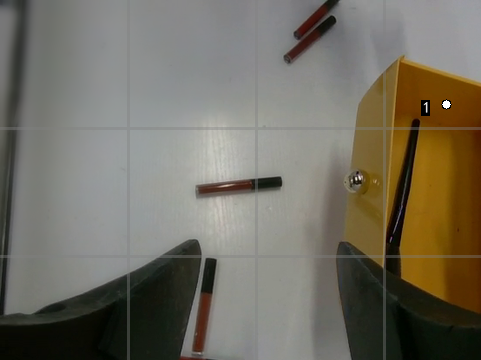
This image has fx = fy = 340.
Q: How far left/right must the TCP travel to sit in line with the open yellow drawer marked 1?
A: right by 6.8 in
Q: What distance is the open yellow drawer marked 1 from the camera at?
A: roughly 13.4 in
